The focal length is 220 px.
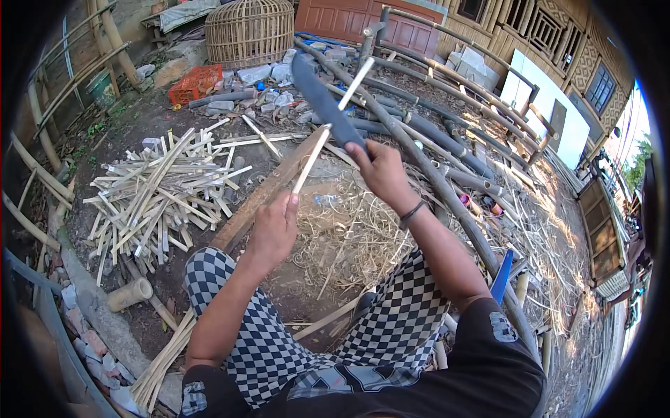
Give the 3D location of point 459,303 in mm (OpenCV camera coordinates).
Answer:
(238, 183, 318)

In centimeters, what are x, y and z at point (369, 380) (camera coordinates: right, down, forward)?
(6.0, 27.9, 25.4)

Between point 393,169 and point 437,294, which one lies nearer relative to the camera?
point 393,169

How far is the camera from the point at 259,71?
1.402 meters

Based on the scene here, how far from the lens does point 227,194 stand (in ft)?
2.607

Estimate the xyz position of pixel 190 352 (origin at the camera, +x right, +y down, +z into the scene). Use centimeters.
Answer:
(-25.3, 26.2, 25.1)

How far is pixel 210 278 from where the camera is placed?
34.5 centimetres

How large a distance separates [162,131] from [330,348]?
57.25 inches

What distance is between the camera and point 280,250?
312 mm

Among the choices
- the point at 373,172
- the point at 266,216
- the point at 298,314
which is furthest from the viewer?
the point at 298,314

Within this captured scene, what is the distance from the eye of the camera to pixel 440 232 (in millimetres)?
322

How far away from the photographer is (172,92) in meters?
1.062

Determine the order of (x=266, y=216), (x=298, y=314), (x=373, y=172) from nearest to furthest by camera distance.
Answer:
(x=266, y=216), (x=373, y=172), (x=298, y=314)

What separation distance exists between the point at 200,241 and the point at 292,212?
620mm

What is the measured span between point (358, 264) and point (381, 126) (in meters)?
0.786

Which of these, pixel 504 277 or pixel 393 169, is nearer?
pixel 393 169

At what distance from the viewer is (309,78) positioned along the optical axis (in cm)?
141.4

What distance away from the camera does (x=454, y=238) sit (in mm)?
320

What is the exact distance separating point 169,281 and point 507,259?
139.3 cm

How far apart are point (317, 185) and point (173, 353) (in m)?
0.864

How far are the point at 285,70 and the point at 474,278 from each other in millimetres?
1763

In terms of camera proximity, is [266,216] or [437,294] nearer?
[266,216]

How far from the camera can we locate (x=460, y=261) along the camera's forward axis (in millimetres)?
308
